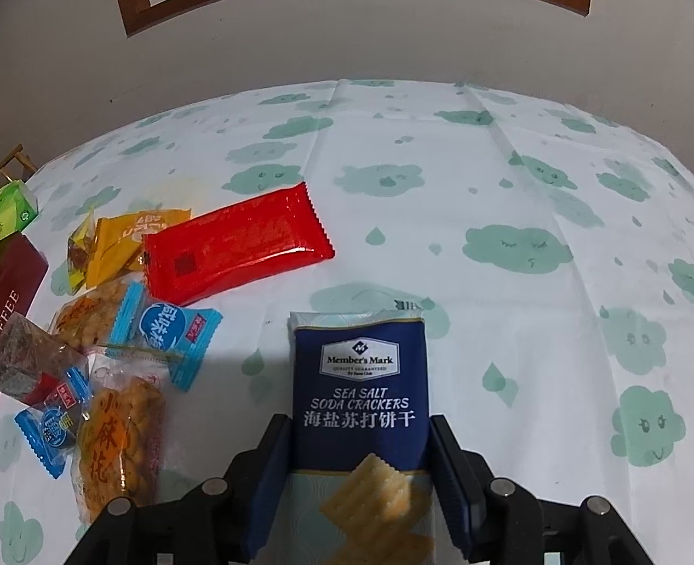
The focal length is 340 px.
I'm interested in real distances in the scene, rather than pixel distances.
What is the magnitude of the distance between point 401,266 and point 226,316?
99mm

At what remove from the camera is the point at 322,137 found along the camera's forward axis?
0.980 ft

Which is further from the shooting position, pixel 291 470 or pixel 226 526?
pixel 291 470

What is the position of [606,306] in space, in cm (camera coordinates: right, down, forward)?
(15.4, 0.8, 15.7)

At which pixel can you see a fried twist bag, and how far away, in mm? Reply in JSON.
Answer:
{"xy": [120, 447], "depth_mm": 102}

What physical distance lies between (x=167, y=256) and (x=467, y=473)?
18.7 centimetres

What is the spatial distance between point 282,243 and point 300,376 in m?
0.09

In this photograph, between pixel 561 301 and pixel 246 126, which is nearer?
pixel 561 301

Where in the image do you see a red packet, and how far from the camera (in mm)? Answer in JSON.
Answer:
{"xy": [238, 250], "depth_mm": 182}

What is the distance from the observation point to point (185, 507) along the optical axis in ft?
0.20

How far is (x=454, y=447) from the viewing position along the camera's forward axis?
8.9 centimetres

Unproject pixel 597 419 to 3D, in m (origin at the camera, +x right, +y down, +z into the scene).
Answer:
(0.120, 0.060, 0.117)

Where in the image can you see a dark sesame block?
(19, 360)

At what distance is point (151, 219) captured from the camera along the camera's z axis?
0.678 feet

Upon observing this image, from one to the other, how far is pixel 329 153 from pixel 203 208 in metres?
0.11

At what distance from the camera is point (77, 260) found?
19.3 centimetres

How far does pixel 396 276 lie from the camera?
0.18 meters

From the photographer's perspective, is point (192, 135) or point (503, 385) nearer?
point (503, 385)

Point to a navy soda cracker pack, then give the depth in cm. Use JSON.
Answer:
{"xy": [361, 420], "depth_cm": 10.6}

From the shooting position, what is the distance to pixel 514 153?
26.9cm

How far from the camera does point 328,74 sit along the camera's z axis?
966 mm
